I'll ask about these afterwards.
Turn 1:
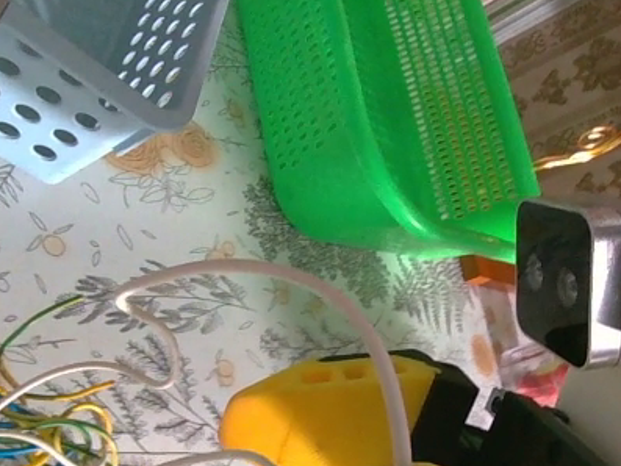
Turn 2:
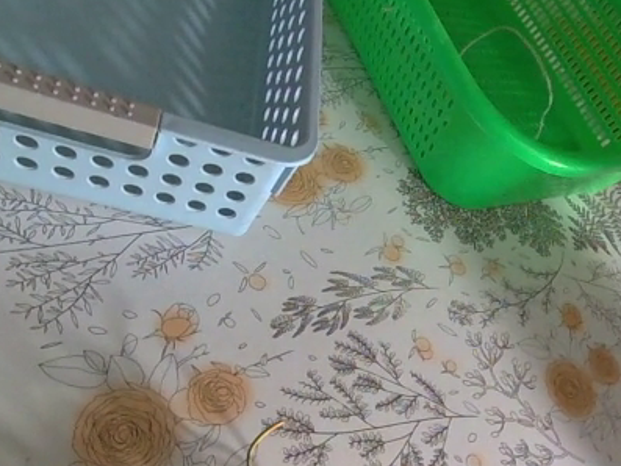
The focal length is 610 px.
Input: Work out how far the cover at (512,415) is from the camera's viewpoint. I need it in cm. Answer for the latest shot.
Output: 33.3 centimeters
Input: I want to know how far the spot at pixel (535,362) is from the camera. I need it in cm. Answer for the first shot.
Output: 54.0 centimeters
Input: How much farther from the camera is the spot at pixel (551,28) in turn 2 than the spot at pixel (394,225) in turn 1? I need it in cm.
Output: 20.4 centimeters
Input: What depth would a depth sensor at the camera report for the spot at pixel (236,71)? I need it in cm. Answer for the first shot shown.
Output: 41.0 centimeters
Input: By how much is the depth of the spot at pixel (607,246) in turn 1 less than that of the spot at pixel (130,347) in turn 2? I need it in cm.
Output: 14.2 centimeters
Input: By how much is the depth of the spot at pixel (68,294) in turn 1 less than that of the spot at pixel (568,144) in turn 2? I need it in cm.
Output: 23.4 centimeters
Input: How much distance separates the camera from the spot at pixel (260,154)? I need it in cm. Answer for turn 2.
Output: 25.7 centimeters
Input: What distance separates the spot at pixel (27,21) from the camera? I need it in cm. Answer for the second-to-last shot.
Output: 19.7 centimeters
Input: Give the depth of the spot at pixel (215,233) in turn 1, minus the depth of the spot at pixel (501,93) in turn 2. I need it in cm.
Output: -15.6 centimeters
